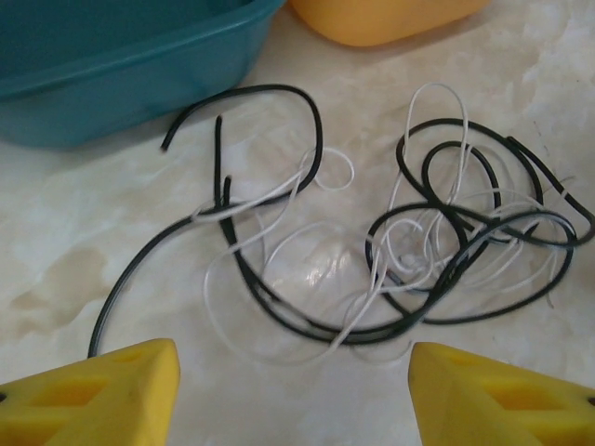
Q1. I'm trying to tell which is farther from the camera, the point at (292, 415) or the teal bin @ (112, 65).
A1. The farther one is the point at (292, 415).

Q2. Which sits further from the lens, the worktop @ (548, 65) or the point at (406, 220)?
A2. I'd go with the worktop @ (548, 65).

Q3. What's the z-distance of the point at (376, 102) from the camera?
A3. That's 0.205 metres.

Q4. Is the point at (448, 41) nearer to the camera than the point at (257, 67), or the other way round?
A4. It looks like the point at (257, 67) is nearer.

